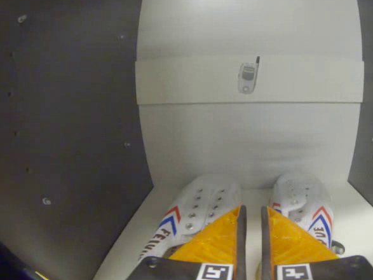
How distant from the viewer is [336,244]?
6.27 inches

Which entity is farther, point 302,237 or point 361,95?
point 361,95

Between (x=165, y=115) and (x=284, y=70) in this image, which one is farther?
(x=165, y=115)

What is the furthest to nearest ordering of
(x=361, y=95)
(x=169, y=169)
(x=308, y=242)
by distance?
(x=169, y=169) → (x=361, y=95) → (x=308, y=242)

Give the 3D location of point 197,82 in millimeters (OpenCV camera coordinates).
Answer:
(13, -89, 280)

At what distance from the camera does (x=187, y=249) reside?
0.318 ft

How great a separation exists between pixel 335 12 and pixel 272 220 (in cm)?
32.6

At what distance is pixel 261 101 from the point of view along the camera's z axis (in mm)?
266

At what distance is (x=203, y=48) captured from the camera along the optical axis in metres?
0.26

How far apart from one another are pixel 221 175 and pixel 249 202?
64mm

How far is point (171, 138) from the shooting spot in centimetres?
32.2

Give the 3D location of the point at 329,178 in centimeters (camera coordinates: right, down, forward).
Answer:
(23.1, 8.2, 28.3)

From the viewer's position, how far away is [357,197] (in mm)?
226

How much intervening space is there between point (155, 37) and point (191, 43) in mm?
59

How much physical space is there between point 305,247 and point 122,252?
0.663ft

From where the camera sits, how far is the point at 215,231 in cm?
11.3

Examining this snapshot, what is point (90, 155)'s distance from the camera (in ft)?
0.69

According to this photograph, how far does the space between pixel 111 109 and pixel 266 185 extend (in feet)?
0.87

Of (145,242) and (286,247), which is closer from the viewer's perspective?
(286,247)

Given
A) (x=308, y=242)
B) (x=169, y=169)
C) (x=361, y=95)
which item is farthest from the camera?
(x=169, y=169)

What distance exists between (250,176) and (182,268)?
0.865ft

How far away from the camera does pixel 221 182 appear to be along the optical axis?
0.29 m

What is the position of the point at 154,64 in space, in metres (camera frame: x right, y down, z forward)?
(-0.054, -0.121, 0.286)
